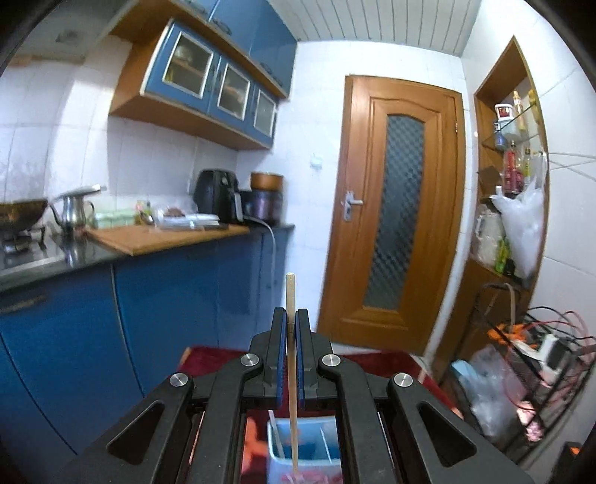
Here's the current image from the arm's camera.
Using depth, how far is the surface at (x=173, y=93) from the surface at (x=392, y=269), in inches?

About 60.1 in.

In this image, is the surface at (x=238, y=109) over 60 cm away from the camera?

yes

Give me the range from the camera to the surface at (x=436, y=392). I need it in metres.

Close to 0.368 m.

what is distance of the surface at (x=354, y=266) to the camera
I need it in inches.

56.3 in.

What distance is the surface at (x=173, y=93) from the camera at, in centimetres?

The camera is 66.0 cm from the surface at (x=173, y=93).

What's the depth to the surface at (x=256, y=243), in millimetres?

Its depth is about 1197 mm.

